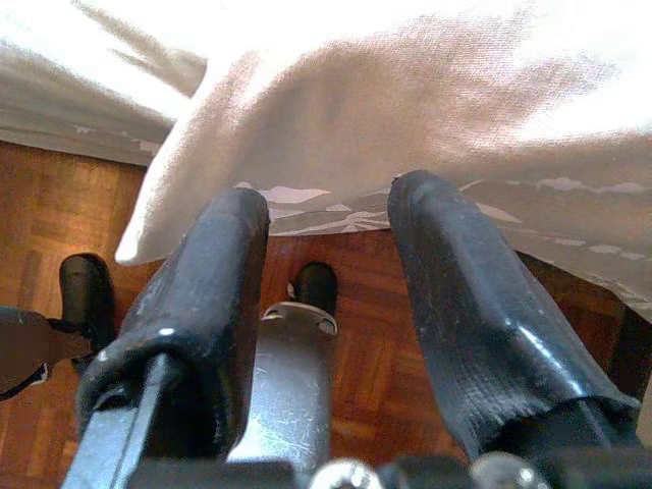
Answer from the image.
A string stretched from pixel (606, 325) to pixel (230, 155) would measure 0.740 meters.
Relative to the camera, pixel (230, 155) is deeper than pixel (216, 207) by 0.071 meters.
The distance from the camera to pixel (606, 325) is 0.664 meters.
The 3D distance between pixel (216, 207) and pixel (28, 436) comes to 0.856 meters.
